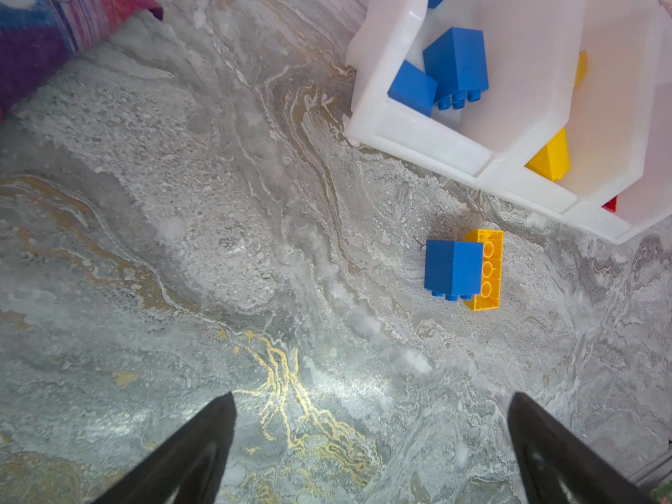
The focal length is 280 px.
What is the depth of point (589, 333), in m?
0.379
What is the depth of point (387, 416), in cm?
22.6
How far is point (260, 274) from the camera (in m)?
0.174
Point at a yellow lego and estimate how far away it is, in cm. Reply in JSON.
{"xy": [488, 300], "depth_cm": 24.9}
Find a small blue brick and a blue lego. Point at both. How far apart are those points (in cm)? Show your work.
Small blue brick: pixel (412, 90), depth ≈ 19.7 cm
Blue lego: pixel (454, 259), depth ≈ 20.9 cm
Offset in the image plane ≈ 11.6 cm
Depth offset = 20.9 − 19.7 = 1.2 cm
Straight-line distance = √(offset in the image plane² + depth offset²) = √(11.6² + 1.2²) = 11.7 cm
